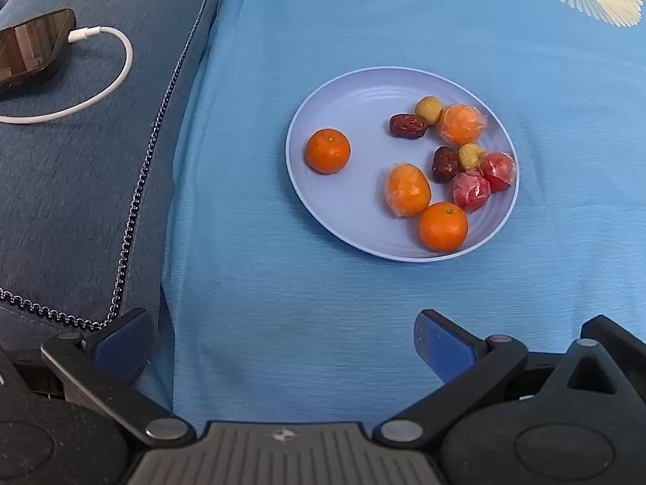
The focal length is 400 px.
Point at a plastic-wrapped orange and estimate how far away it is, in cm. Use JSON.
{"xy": [408, 190], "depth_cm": 29.1}
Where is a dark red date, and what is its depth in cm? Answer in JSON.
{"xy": [408, 127], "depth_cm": 33.4}
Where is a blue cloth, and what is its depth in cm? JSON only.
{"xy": [594, 115], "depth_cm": 34.3}
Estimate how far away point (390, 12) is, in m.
0.445
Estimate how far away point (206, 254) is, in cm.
30.7
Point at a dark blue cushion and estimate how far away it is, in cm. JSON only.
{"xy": [84, 179], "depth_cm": 23.6}
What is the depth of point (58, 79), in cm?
22.6
